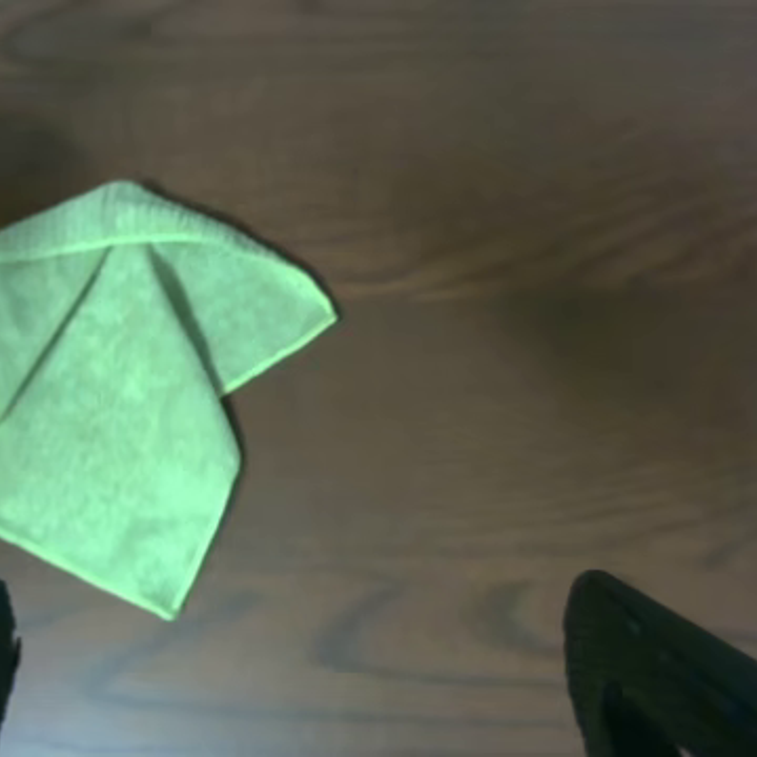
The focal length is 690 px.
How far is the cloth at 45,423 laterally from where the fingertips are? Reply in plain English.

Relative to the jaws, the side-to-side position of the cloth at 45,423 is 0.153 metres left.

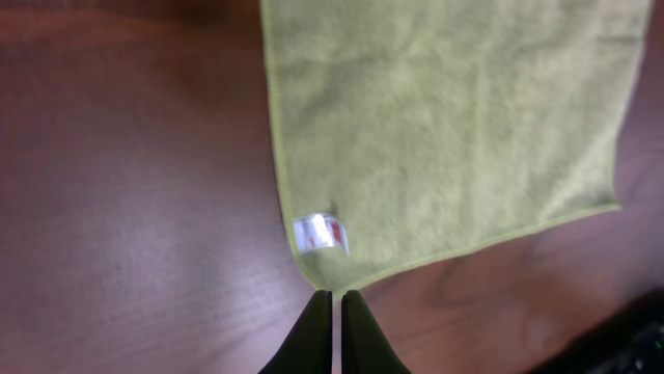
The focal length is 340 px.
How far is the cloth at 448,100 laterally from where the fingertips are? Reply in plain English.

Relative to the jaws, the side-to-side position of the cloth at 448,100 is 0.078 metres right.

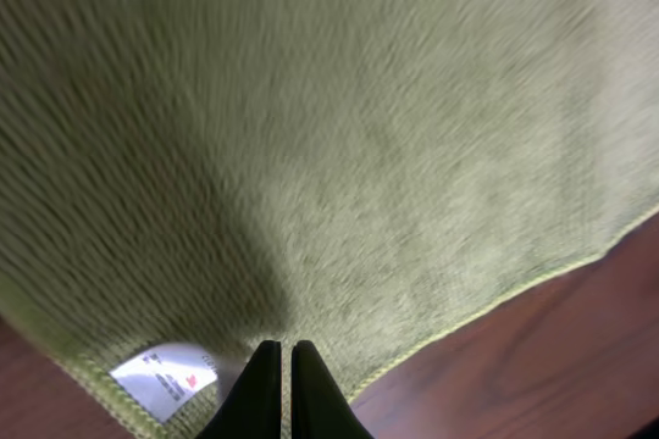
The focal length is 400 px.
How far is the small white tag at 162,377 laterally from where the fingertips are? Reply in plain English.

Relative to the jaws, the side-to-side position of the small white tag at 162,377 is 0.030 metres left.

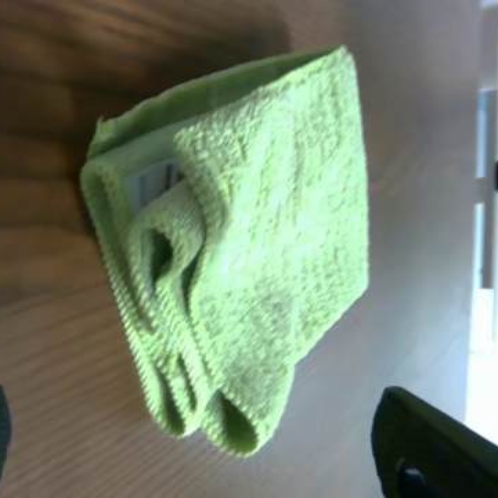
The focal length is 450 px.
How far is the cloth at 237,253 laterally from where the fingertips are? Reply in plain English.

Relative to the jaws, the side-to-side position of the cloth at 237,253 is 0.018 metres right.

